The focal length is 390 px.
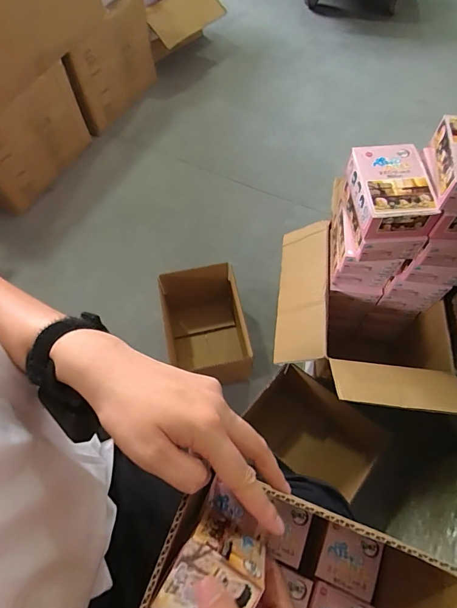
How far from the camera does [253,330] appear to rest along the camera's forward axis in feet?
3.916

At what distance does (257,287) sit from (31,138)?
925 mm

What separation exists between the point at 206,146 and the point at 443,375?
1287mm

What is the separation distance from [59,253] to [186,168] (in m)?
0.608

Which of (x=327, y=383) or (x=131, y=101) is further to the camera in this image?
(x=131, y=101)

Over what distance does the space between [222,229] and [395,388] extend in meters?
0.986

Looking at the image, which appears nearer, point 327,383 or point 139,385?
point 139,385

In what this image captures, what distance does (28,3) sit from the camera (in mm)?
1167

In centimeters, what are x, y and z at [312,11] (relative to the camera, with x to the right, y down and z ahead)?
(46.5, -161.9, 213.3)

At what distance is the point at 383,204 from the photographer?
0.698 meters

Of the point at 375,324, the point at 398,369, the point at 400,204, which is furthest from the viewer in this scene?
the point at 375,324

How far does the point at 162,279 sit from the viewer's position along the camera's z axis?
1.058 m

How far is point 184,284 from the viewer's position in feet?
3.674

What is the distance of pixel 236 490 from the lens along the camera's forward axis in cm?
27.5

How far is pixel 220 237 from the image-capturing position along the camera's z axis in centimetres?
152.8

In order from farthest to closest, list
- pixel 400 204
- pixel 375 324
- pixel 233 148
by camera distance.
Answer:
pixel 233 148
pixel 375 324
pixel 400 204

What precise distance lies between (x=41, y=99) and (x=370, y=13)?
6.725ft

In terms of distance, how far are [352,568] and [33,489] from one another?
1.046 feet

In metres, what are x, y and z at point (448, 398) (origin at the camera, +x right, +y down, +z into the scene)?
(0.407, 0.175, 0.714)

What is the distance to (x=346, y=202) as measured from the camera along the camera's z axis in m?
0.841

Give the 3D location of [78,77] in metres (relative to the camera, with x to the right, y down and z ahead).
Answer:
(-0.532, -0.807, 1.373)

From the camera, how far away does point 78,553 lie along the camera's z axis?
1.117 ft

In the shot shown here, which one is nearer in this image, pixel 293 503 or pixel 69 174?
pixel 293 503
